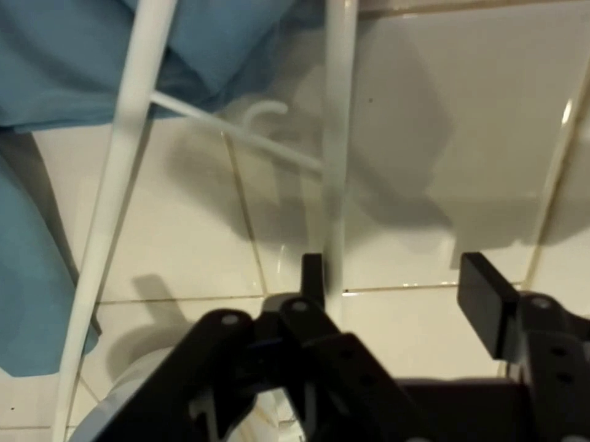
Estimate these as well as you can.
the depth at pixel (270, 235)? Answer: Around 17.5 cm.
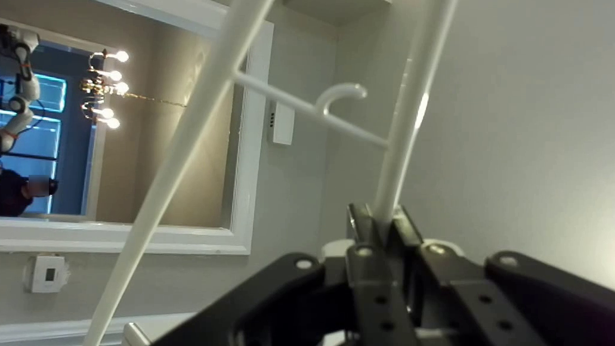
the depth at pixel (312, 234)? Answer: Around 215.5 cm.
